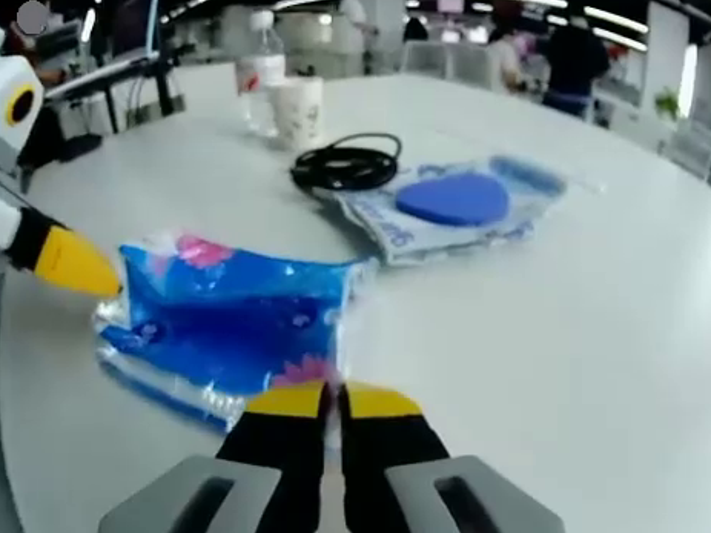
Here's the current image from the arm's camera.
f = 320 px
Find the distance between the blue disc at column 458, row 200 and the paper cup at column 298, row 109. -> The distance is about 20.5 centimeters.
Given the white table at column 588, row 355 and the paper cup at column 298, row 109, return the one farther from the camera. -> The paper cup sits farther back.
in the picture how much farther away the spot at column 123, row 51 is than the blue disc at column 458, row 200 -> Looks like 25.6 centimeters.
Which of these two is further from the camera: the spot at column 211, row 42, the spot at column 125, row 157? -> The spot at column 211, row 42, by depth.
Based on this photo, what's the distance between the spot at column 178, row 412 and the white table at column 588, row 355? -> I'd say 21.6 centimeters.
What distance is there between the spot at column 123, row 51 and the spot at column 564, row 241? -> ~92.9 centimeters
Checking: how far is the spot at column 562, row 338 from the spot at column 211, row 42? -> Around 611.8 centimeters.
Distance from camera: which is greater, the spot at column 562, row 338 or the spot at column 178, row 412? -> It would be the spot at column 562, row 338.
